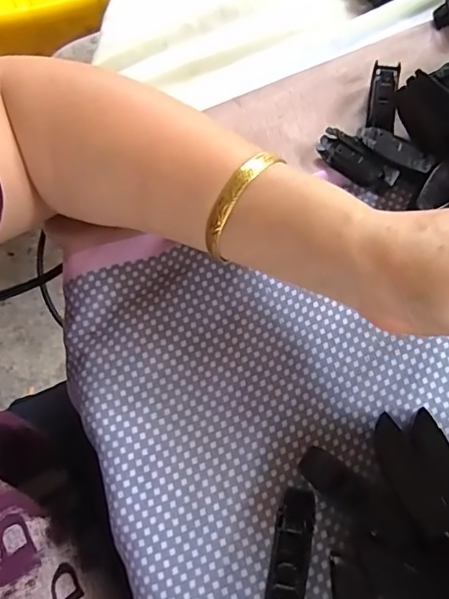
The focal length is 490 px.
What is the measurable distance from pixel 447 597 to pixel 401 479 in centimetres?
5.1

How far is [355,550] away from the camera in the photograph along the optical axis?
0.228m

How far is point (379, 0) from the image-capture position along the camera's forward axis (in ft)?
1.029

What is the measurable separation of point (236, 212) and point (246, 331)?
0.254 feet

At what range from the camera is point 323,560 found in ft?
0.754

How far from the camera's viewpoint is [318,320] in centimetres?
26.0

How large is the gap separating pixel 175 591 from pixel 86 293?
153mm

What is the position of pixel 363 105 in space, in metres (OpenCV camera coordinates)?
(0.087, -0.120, 0.294)

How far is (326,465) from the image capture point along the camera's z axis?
23.4 cm

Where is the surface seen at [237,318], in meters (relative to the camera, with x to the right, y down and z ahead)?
(0.009, 0.010, 0.269)

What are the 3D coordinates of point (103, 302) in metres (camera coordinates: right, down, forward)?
(-0.064, 0.001, 0.278)

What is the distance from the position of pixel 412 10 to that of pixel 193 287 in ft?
0.778

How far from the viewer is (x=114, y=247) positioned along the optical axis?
28.2 centimetres

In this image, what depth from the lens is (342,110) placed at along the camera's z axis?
0.295 m

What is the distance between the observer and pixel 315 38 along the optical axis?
31.4 centimetres

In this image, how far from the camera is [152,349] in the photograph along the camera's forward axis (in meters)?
0.265

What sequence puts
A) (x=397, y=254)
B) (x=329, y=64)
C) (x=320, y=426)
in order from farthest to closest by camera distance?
(x=329, y=64), (x=320, y=426), (x=397, y=254)

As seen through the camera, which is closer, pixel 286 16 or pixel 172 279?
pixel 172 279

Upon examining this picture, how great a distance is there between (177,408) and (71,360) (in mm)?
64

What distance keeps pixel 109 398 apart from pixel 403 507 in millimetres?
153

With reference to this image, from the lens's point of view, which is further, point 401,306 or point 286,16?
point 286,16

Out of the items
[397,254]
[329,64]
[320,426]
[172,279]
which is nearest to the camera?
[397,254]

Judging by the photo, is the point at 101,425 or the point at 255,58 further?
the point at 255,58
